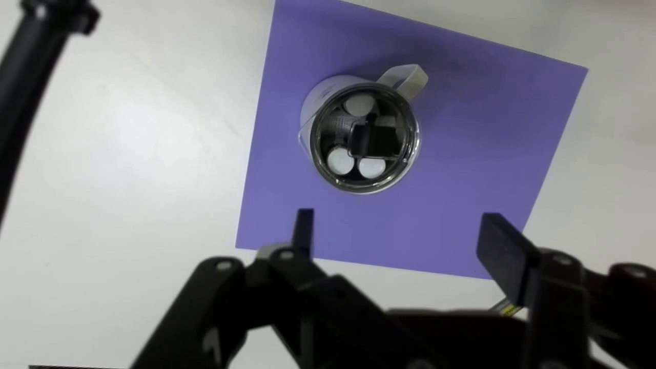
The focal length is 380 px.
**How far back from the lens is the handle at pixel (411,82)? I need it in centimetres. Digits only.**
28.4

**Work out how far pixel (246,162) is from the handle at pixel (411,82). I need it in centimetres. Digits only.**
17.8

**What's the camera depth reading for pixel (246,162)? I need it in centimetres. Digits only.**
37.3

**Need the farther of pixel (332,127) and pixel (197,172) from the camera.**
pixel (197,172)

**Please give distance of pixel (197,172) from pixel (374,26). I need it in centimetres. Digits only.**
21.8

